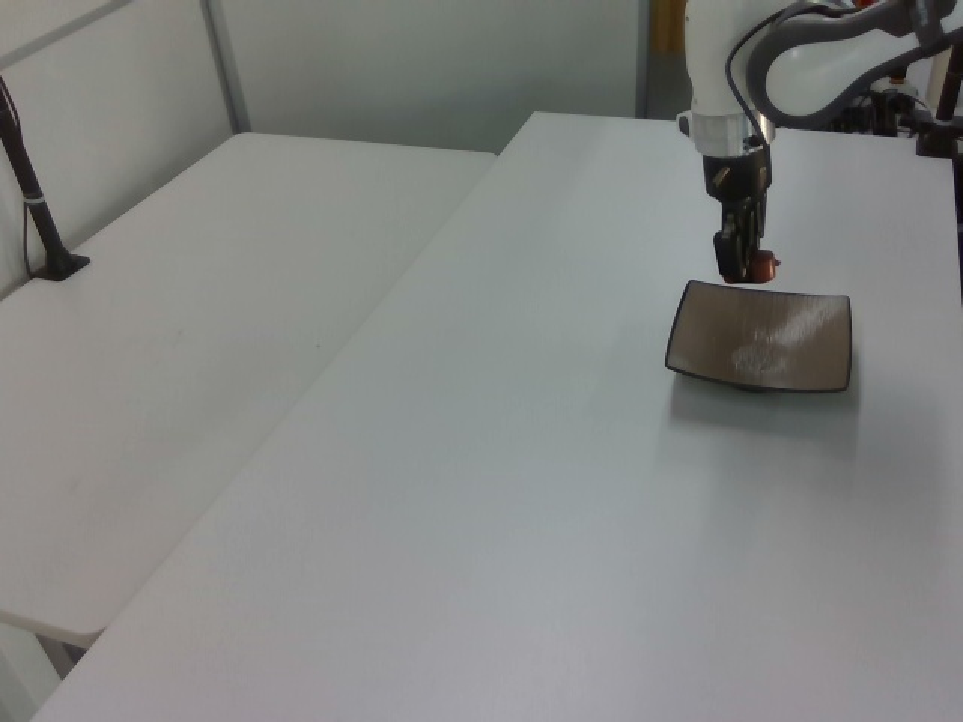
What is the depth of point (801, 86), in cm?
85.9
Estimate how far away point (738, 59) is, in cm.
95.5
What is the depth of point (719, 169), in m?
1.036
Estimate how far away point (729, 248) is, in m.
1.069
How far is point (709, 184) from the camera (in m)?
1.062
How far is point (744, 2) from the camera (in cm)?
93.1
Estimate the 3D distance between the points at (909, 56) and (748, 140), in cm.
19.9
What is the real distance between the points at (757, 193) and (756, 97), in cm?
16.8
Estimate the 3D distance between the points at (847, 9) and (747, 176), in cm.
19.5
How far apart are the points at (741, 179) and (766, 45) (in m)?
0.187
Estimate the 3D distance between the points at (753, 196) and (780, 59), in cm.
21.0
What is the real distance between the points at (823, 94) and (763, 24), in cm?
13.3
